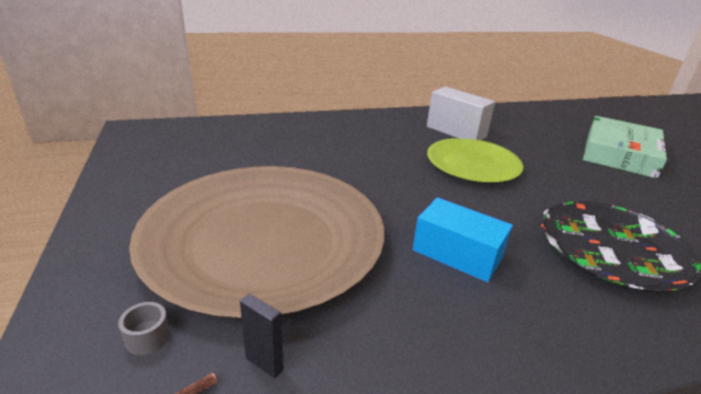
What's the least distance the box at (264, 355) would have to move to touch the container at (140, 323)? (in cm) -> 6.5
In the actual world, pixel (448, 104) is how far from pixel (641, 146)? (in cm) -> 28.1
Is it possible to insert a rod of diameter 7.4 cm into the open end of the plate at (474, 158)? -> Yes.
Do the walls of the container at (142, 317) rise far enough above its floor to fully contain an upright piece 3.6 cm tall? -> No.
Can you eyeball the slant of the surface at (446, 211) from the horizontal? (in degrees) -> 0
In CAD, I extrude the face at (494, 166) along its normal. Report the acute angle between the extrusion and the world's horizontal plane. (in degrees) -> 89
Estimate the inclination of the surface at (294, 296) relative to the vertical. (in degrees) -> 68
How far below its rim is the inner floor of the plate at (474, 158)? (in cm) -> 0.9
